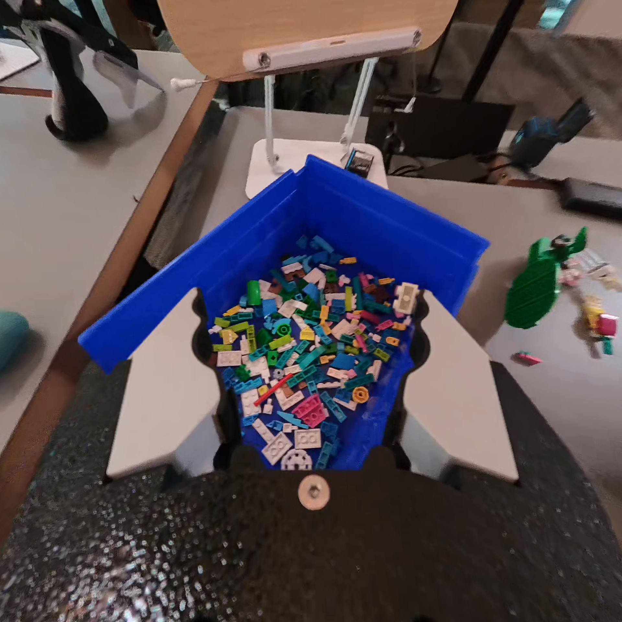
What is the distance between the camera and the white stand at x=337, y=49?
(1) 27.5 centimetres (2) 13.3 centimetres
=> (1) 27.5 centimetres
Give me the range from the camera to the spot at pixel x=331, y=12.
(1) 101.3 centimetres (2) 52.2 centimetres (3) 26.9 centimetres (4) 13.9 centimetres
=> (3) 26.9 centimetres
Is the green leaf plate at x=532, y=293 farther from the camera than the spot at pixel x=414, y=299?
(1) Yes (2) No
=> (1) Yes
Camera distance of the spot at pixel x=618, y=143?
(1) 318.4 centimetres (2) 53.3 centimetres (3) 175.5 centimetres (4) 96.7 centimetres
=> (2) 53.3 centimetres
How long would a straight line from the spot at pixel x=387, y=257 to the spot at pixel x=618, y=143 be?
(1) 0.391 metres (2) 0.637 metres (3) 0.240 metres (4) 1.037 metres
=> (2) 0.637 metres
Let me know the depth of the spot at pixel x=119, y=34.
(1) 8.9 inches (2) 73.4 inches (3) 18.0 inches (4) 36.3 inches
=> (2) 73.4 inches
